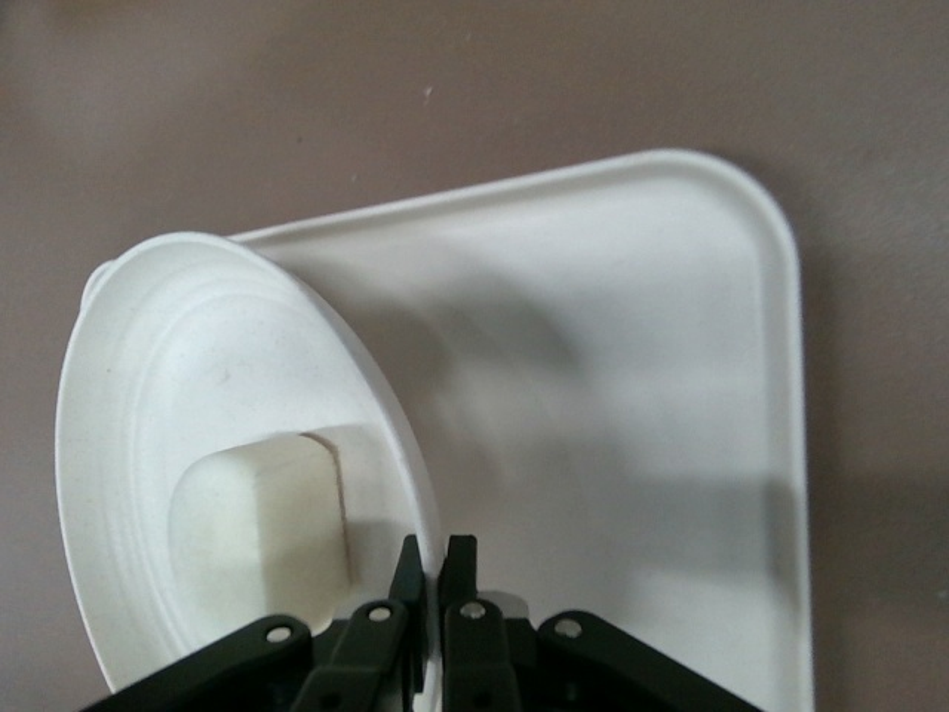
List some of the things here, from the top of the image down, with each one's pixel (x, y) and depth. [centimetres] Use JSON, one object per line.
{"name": "white rectangular tray", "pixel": [595, 370], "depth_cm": 17.2}
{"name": "white block", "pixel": [257, 530], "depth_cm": 15.2}

